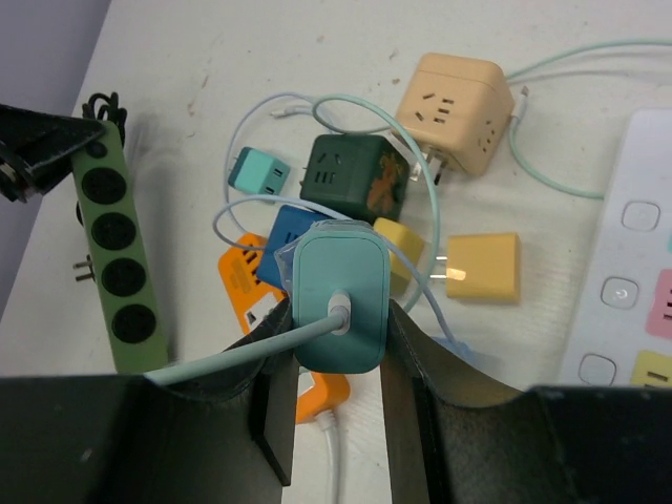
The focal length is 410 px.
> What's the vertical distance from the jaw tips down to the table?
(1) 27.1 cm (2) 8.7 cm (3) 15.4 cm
(3) 15.4 cm
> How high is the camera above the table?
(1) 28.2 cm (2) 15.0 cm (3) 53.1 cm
(1) 28.2 cm
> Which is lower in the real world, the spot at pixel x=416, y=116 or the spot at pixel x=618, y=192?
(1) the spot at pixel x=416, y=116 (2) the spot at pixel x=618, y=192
(2) the spot at pixel x=618, y=192
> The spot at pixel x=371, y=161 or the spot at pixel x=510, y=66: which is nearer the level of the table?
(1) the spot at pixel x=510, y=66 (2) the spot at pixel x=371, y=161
(1) the spot at pixel x=510, y=66
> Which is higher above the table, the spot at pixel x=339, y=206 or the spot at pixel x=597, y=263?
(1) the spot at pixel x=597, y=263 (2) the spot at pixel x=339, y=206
(2) the spot at pixel x=339, y=206
